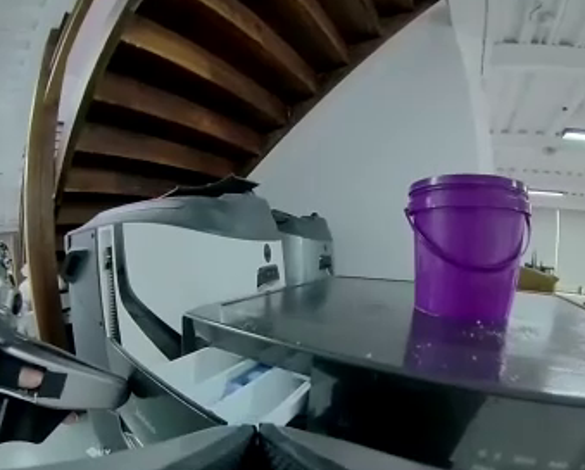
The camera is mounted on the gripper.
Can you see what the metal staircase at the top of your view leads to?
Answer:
No, and the staircase is wooden, not metal.
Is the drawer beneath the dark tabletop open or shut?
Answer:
It's open.
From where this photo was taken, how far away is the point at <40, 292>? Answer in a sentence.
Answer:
Measured from the camera, the point at <40, 292> is 101.7 centimetres away.
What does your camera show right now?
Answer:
A purple bucket stands on a shiny dark tabletop with an open white drawer below it, next to grey and white machines under a curved staircase.
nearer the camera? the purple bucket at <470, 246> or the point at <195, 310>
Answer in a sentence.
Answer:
Depth-wise, of the purple bucket at <470, 246> and the point at <195, 310>, the nearer is the purple bucket at <470, 246>.
